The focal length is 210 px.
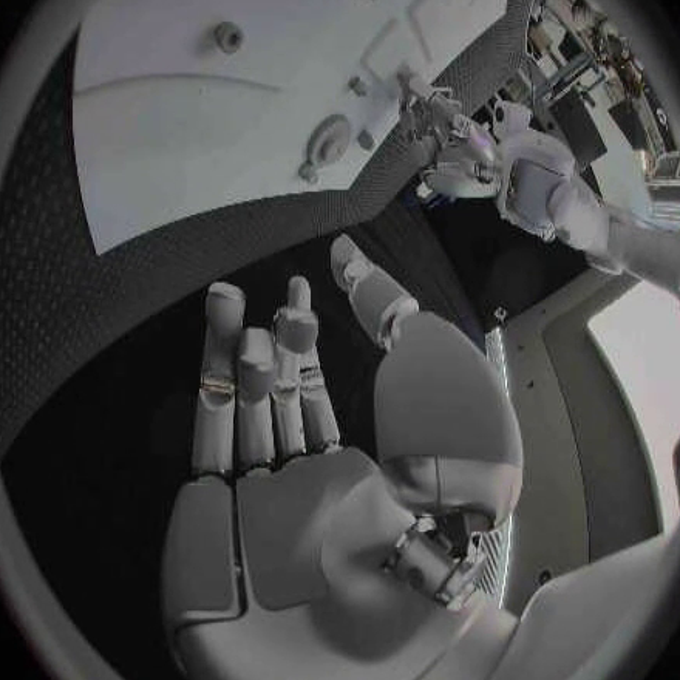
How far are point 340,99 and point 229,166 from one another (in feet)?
0.415

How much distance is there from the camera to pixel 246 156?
0.484 ft

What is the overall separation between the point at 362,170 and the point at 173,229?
32.5 centimetres

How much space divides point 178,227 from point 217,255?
84 mm

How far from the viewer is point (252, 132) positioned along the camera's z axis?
13.0 centimetres

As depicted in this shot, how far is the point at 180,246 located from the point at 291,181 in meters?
0.146

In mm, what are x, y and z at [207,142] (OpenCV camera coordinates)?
(-100, -117, 108)

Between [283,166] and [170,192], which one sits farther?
[283,166]

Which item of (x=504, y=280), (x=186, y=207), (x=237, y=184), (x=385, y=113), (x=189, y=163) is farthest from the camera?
(x=504, y=280)

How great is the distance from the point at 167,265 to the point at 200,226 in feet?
0.165

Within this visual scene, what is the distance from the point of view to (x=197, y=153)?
0.354 ft

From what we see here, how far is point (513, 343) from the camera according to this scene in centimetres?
213.3

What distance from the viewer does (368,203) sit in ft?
1.679

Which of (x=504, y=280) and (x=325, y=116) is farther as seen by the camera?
(x=504, y=280)

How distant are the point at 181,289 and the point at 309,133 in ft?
0.722

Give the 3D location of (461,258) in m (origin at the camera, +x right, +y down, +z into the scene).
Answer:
(1.682, -0.889, 2.485)

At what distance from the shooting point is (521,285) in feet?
7.018

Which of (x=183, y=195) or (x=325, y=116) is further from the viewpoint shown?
(x=325, y=116)

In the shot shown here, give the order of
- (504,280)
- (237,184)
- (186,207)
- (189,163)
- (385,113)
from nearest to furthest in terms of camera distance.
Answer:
(189,163)
(186,207)
(237,184)
(385,113)
(504,280)

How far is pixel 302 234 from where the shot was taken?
1.271 feet

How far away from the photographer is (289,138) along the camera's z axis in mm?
165

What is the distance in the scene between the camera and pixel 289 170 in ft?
0.680

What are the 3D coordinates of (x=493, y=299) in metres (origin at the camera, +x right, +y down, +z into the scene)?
(2.262, -0.463, 2.521)
